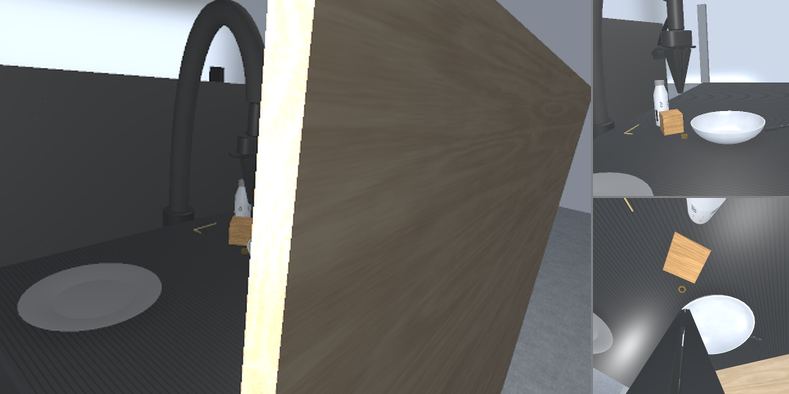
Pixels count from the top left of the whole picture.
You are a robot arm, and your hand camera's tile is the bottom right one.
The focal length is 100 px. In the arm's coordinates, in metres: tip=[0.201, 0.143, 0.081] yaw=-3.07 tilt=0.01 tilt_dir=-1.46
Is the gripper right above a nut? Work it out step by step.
Nut: pixel (682, 290)
Spot straight below the gripper: (688, 279)
Gap right in the image ≈ -0.016 m
Gap up in the image ≈ -0.025 m
Image right, in the arm's axes = (cos(yaw), sin(yaw)) = (cos(-3.07), sin(-3.07)) = (-0.997, -0.072)
Image up, in the arm's axes = (-sin(yaw), cos(yaw)) = (0.072, -0.997)
Move = gap right × image right + gap up × image up = -0.016 × (-0.997, -0.072) + (-0.025) × (0.072, -0.997) = (0.014, 0.026) m
Target = tip + move = (0.201, 0.143) + (0.014, 0.026) = (0.215, 0.169) m
Length of the move = √(0.014² + 0.026²) = 0.030 m
Lined up (within 0.02 m)? 0.030 ≥ 0.02, so no
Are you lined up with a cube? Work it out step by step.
Cube: pixel (685, 258)
Spot straight below the gripper: (688, 279)
Gap right in the image ≈ 0.002 m
Gap up in the image ≈ 0.052 m
Image right, in the arm's axes = (cos(yaw), sin(yaw)) = (cos(-3.07), sin(-3.07)) = (-0.997, -0.072)
Image up, in the arm's axes = (-sin(yaw), cos(yaw)) = (0.072, -0.997)
Move = gap right × image right + gap up × image up = 0.002 × (-0.997, -0.072) + 0.052 × (0.072, -0.997) = (0.002, -0.052) m
Target = tip + move = (0.201, 0.143) + (0.002, -0.052) = (0.203, 0.091) m
Length of the move = √(0.002² + (-0.052)²) = 0.052 m
Lined up (within 0.02 m)? 0.052 ≥ 0.02, so no
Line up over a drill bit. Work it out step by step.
Drill bit: pixel (755, 337)
Spot straight below the gripper: (688, 279)
Gap right in the image ≈ 0.195 m
Gap up in the image ≈ -0.191 m
Image right, in the arm's axes = (cos(yaw), sin(yaw)) = (cos(-3.07), sin(-3.07)) = (-0.997, -0.072)
Image up, in the arm's axes = (-sin(yaw), cos(yaw)) = (0.072, -0.997)
Move = gap right × image right + gap up × image up = 0.195 × (-0.997, -0.072) + (-0.191) × (0.072, -0.997) = (-0.208, 0.176) m
Target = tip + move = (0.201, 0.143) + (-0.208, 0.176) = (-0.007, 0.319) m
Length of the move = √((-0.208)² + 0.176²) = 0.272 m
Already lined up (within 0.02 m)? 0.272 ≥ 0.02, so no
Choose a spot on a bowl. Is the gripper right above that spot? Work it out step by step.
Bowl: pixel (721, 321)
Spot straight below the gripper: (688, 279)
Gap right in the image ≈ 0.086 m
Gap up in the image ≈ -0.126 m
Image right, in the arm's axes = (cos(yaw), sin(yaw)) = (cos(-3.07), sin(-3.07)) = (-0.997, -0.072)
Image up, in the arm's axes = (-sin(yaw), cos(yaw)) = (0.072, -0.997)
Move = gap right × image right + gap up × image up = 0.086 × (-0.997, -0.072) + (-0.126) × (0.072, -0.997) = (-0.095, 0.119) m
Target = tip + move = (0.201, 0.143) + (-0.095, 0.119) = (0.106, 0.262) m
Length of the move = √((-0.095)² + 0.119²) = 0.152 m
Lined up (within 0.02 m)? 0.152 ≥ 0.02, so no
